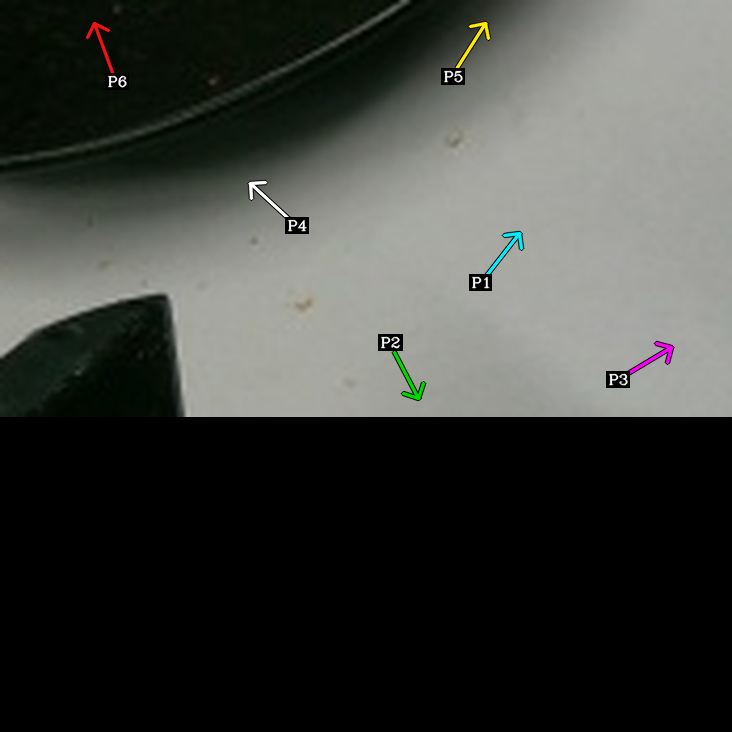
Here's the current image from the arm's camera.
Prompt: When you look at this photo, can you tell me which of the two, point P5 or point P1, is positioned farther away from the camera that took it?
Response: Point P5.

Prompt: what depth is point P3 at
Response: ~0.125 metres.

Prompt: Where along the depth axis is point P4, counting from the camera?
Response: ~0.177 metres.

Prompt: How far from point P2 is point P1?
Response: ~0.032 metres.

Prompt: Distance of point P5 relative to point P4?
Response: ~0.055 metres.

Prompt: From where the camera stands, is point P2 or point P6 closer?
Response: Point P2.

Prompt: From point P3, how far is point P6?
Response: ~0.142 metres.

